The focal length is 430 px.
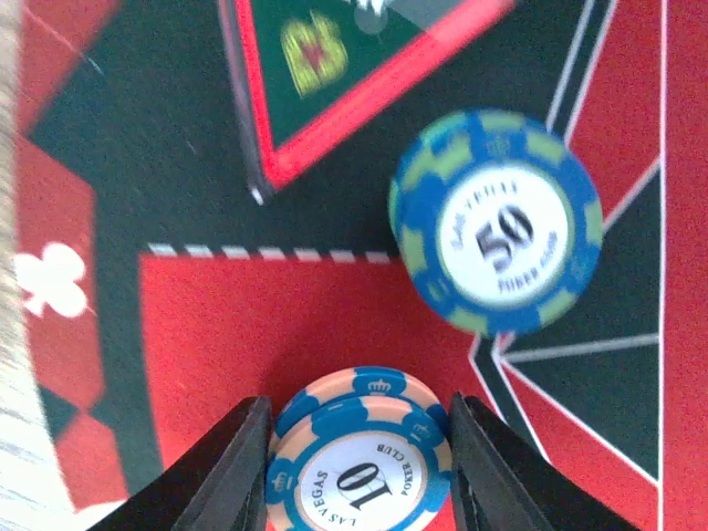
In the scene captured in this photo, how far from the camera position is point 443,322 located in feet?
0.325

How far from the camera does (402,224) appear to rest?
0.270ft

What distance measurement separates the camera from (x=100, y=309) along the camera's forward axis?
0.303 ft

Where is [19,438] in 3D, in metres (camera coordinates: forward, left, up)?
(0.097, 0.076, -0.040)

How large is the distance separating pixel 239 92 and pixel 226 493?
73mm

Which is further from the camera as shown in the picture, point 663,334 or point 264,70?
point 663,334

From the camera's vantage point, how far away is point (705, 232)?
3.98 inches

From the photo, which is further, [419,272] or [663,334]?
[663,334]

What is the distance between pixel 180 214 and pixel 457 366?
71 millimetres

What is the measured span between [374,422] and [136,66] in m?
0.084

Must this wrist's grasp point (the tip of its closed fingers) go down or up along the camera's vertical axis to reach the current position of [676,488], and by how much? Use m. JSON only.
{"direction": "down", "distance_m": 0.024}

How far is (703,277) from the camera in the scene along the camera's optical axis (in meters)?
0.103

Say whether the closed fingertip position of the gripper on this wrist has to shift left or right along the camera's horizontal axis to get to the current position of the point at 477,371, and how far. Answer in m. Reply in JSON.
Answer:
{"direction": "right", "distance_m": 0.028}

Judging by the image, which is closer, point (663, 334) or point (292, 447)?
point (292, 447)

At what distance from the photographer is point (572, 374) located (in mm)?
104

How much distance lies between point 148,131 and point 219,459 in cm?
6.5

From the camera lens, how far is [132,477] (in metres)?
0.099

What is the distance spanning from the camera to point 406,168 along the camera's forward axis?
0.086 meters

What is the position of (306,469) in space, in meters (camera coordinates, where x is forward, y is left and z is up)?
(0.084, 0.009, -0.040)

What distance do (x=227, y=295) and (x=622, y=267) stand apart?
3.60 inches

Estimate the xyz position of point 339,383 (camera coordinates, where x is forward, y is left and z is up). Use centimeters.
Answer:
(8.4, 0.2, -2.3)

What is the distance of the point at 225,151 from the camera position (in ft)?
0.292

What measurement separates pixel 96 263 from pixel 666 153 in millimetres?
128

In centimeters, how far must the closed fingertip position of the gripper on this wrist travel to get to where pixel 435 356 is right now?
2.3

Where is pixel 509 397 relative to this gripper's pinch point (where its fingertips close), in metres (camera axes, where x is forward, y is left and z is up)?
(0.009, -0.036, 0.002)
